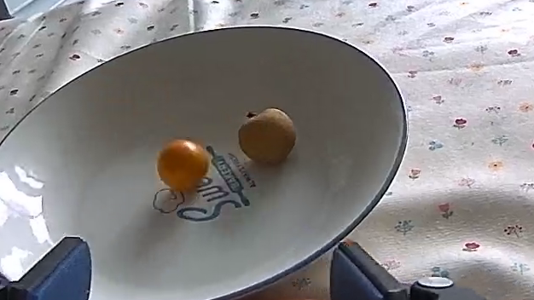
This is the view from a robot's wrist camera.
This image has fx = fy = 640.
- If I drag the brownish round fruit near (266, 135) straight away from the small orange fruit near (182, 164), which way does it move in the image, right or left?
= right
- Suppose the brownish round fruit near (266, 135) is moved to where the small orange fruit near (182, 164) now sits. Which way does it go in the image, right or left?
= left
